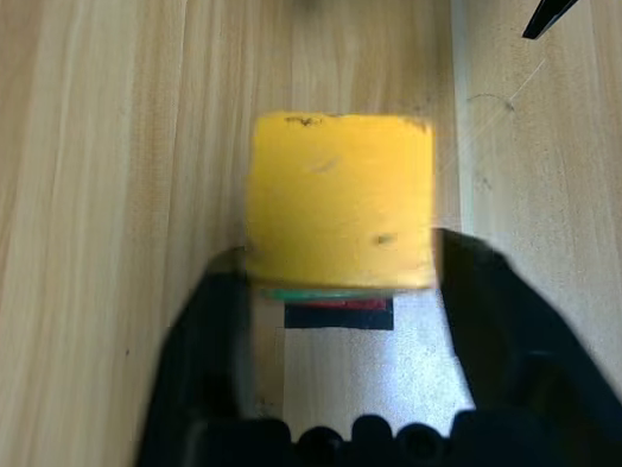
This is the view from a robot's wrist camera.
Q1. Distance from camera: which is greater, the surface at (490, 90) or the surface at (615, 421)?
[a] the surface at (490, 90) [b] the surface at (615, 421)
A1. [a] the surface at (490, 90)

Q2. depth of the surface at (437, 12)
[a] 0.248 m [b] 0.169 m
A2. [a] 0.248 m

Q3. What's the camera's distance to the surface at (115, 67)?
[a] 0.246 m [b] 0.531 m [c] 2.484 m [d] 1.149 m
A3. [a] 0.246 m

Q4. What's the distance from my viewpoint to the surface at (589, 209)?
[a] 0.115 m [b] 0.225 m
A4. [b] 0.225 m

